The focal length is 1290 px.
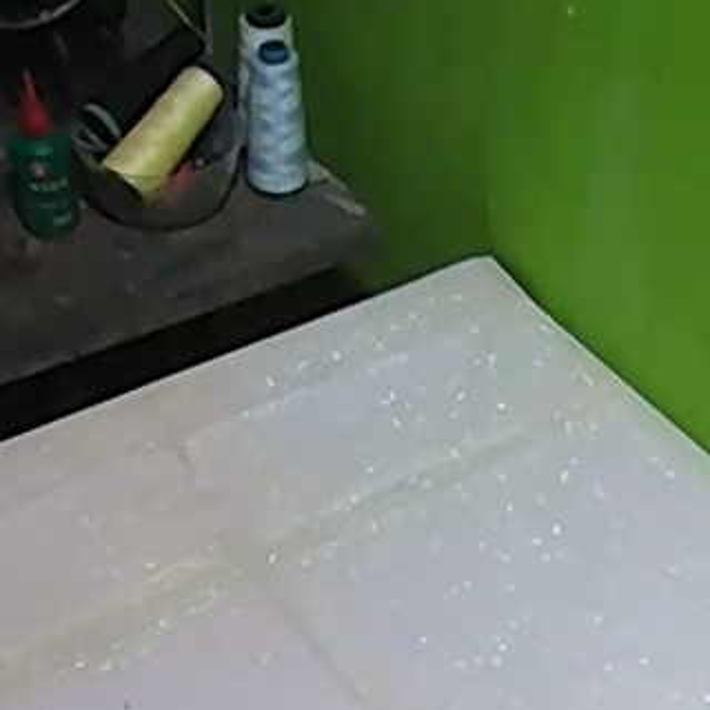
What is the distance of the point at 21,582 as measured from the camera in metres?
0.722

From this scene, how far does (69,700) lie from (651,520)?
35.1cm

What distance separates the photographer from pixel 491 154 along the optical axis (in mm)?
956

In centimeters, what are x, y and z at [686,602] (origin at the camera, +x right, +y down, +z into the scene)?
(18.8, 14.0, 71.6)

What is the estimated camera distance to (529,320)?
0.892 meters

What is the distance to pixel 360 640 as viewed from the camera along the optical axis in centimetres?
69.5

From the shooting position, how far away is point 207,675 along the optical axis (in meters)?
0.684

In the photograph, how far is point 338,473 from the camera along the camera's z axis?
0.783 m

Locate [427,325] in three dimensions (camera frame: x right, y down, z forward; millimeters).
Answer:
(49, -20, 879)

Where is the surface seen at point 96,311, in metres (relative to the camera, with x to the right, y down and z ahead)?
(-0.186, -0.031, 0.940)

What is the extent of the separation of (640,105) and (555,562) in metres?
0.287

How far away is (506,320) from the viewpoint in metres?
0.893

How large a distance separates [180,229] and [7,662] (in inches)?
15.65

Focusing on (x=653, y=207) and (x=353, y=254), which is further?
(x=353, y=254)

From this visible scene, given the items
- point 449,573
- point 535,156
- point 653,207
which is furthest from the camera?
point 535,156

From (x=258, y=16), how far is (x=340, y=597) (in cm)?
48.4

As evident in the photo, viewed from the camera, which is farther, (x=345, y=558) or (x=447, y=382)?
(x=447, y=382)

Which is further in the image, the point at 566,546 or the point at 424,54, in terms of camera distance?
the point at 424,54

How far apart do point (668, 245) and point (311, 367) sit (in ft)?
0.798

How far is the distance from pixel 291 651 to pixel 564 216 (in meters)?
0.390

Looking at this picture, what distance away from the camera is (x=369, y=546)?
2.469ft

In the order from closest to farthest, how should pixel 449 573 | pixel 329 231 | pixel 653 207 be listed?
1. pixel 449 573
2. pixel 653 207
3. pixel 329 231

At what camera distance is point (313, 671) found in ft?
2.236
